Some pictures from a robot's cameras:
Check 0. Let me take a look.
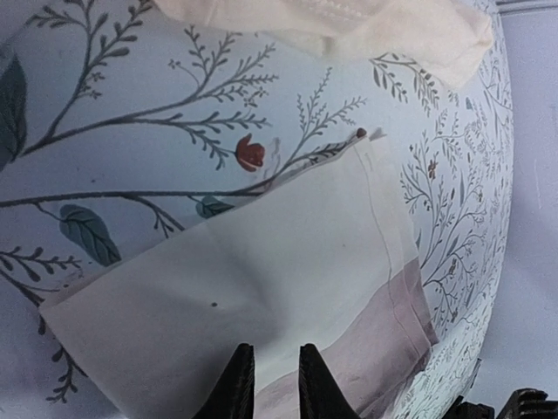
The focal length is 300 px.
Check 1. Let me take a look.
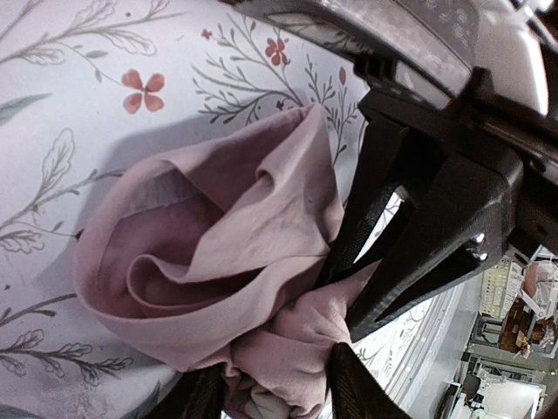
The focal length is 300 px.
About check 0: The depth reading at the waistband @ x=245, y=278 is ten centimetres.
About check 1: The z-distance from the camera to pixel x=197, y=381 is seven centimetres.
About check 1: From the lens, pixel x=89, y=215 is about seven centimetres away.
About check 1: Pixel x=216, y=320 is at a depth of seven centimetres.
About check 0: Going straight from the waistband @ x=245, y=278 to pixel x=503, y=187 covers forty-one centimetres.
